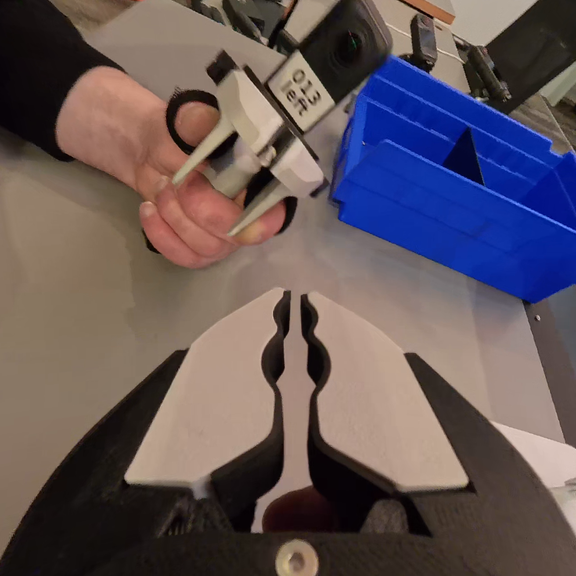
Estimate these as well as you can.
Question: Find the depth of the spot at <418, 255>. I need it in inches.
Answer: 15.8 in

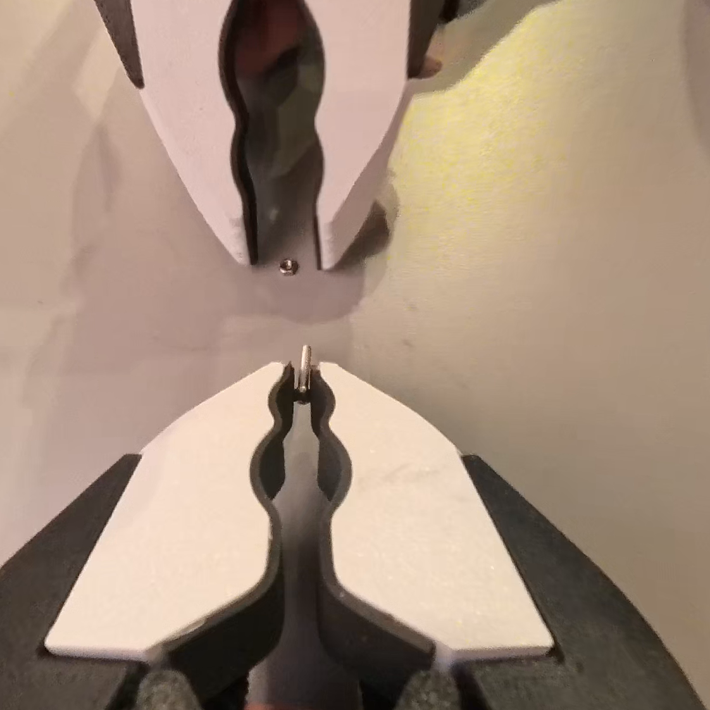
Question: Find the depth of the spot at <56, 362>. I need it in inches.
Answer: 6.3 in

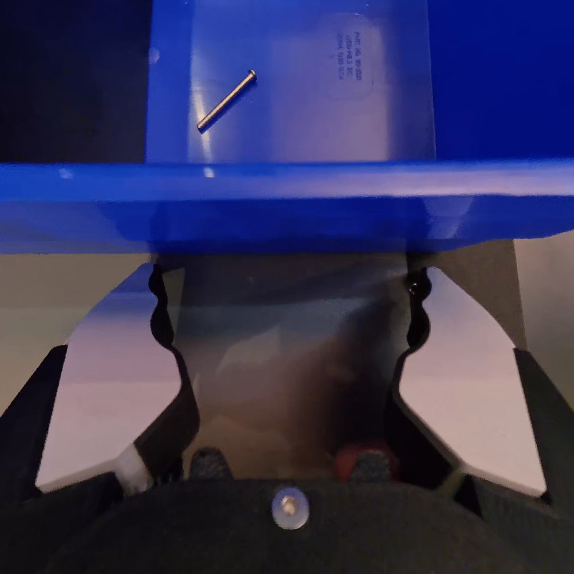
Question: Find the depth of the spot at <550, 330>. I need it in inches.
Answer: 5.5 in

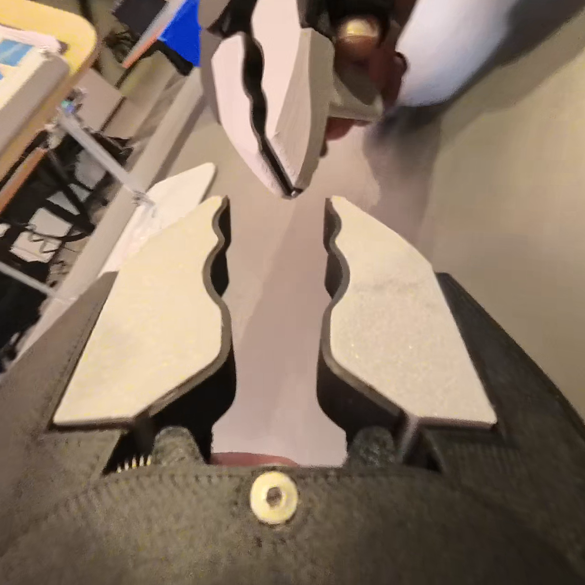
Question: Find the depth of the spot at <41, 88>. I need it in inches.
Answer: 11.5 in

